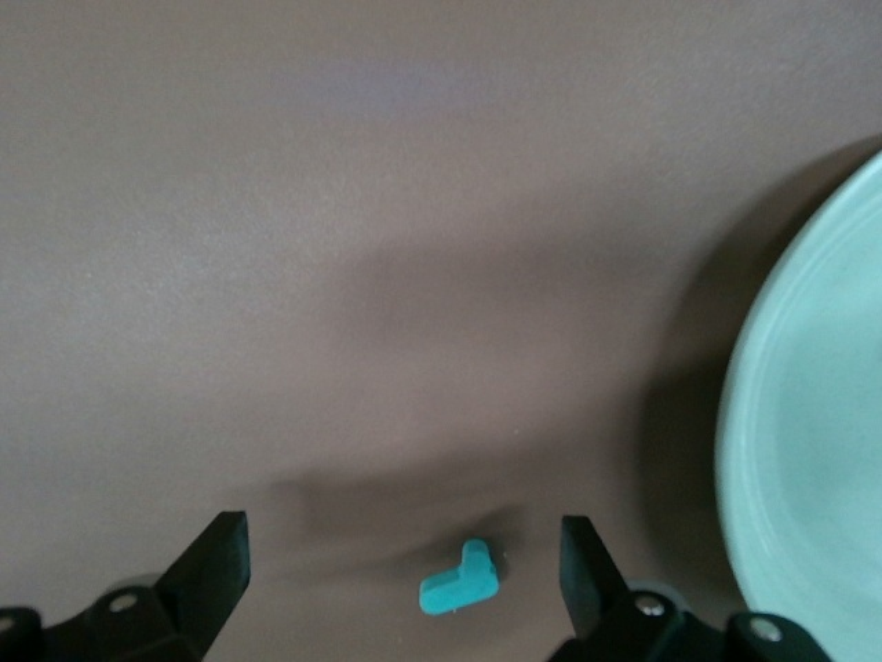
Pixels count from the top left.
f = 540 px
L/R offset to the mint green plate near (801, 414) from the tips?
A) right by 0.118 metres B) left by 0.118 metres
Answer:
A) right by 0.118 metres
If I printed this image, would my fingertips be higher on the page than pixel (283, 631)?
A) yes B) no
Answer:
A) yes
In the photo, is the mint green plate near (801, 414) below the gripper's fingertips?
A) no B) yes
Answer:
A) no
